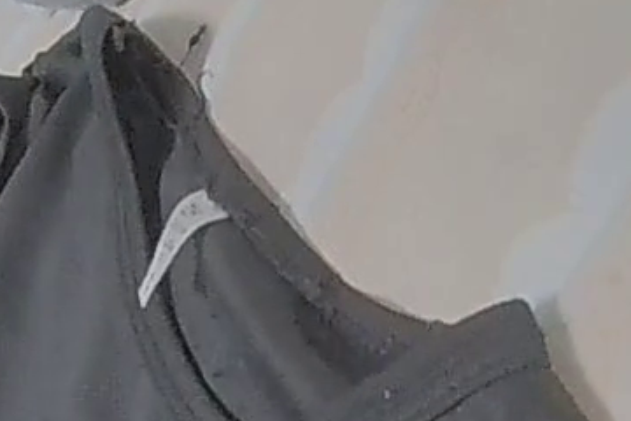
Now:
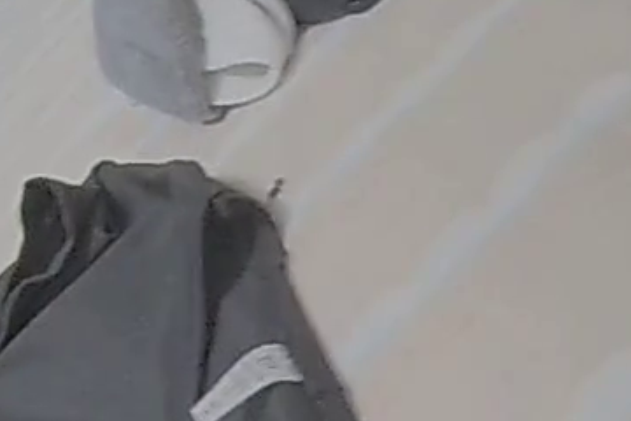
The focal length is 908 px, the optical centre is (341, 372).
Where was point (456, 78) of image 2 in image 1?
out of view
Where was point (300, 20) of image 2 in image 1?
out of view
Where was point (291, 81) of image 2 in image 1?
out of view
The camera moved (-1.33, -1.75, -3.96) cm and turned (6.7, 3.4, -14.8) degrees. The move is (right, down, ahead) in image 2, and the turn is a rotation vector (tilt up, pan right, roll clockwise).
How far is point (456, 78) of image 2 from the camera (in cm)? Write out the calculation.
In image 1: out of view, so can't triangulate
Estimated depth ~ 29.5 cm
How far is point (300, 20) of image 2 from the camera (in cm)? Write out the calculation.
In image 1: out of view, so can't triangulate
Estimated depth ~ 38.1 cm
